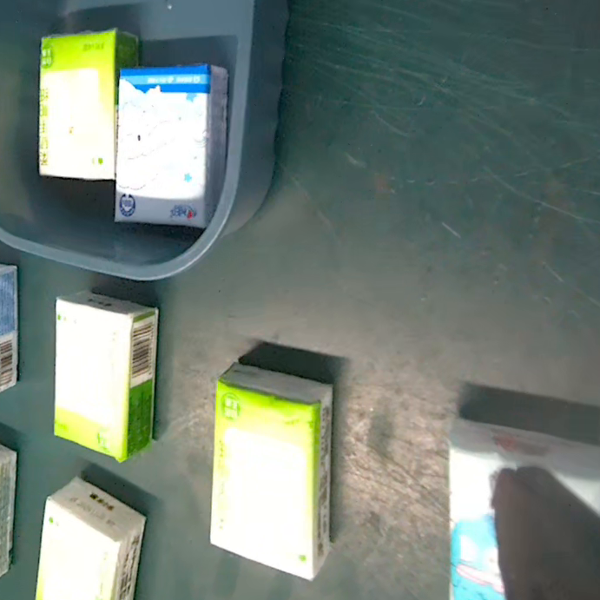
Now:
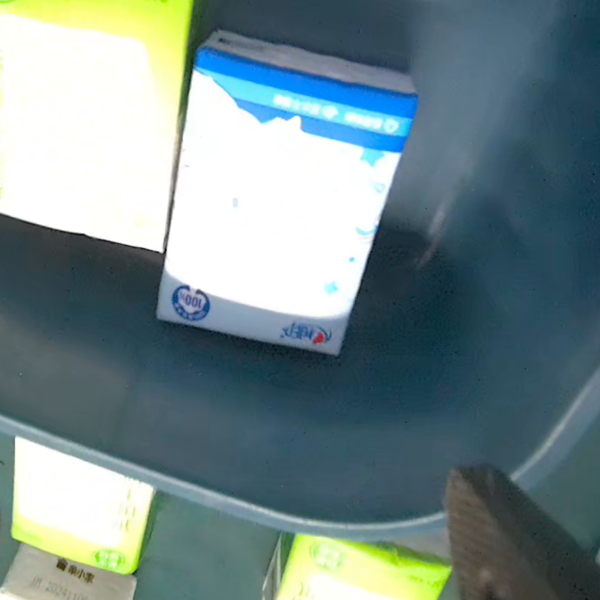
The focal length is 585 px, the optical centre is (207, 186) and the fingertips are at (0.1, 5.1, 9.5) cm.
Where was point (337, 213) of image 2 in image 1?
[182, 131]
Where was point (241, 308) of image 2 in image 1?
[149, 201]
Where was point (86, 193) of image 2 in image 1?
[80, 153]
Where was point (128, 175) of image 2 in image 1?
[96, 138]
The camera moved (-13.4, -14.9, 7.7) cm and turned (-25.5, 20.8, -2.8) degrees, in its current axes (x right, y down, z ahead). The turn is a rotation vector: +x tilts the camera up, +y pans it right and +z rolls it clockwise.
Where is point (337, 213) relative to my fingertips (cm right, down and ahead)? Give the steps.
Match in image 1: (182, 131)
Lens distortion: small
With the camera's turn undone = (182, 131) rotated by (25.5, -20.8, 2.8) degrees = (-62, -196)
Shift in y = -196 - 213 = -409 px
Pixels from centre = -196 - 186 = -382 px
Depth = (focal length * move down - pixels from centre * move ahead) / shift = (585 * (-14.9) - (-382) * 7.7) / (-409) = (-8716.5 - (-2941.4)) / (-409) = -5775.1 / (-409) = 14.1 cm
Right of the camera = (x - centre x) * depth / focal length = (337 - 207) * 14.1 / 585 = 3.1 cm
Down from the camera = (y - centre y) * depth / focal length = (213 - 186) * 14.1 / 585 = 0.7 cm
Offset = (right, down, depth) - fingertips = (3.1, 0.7, 14.1) - (0.1, 5.1, 9.5) = (3.0, -4.4, 4.6) cm
Between the fingers? no
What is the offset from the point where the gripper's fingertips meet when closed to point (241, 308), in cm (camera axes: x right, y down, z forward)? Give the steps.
Match in image 1: (149, 201)
Lens distortion: small
With the camera's turn undone = (149, 201) rotated by (25.5, -20.8, 2.8) degrees = (-101, -103)
Shift in y = -103 - 308 = -411 px
Pixels from centre = -103 - 186 = -289 px
Depth = (focal length * move down - pixels from centre * move ahead) / shift = (585 * (-14.9) - (-289) * 7.7) / (-411) = (-8716.5 - (-2225.3)) / (-411) = -6491.2 / (-411) = 15.8 cm
Right of the camera ≈ 0.9 cm
Down from the camera ≈ 3.1 cm
Offset = (right, down, depth) - fingertips = (0.9, 3.1, 15.8) - (0.1, 5.1, 9.5) = (0.8, -2.0, 6.3) cm
Between the fingers? no
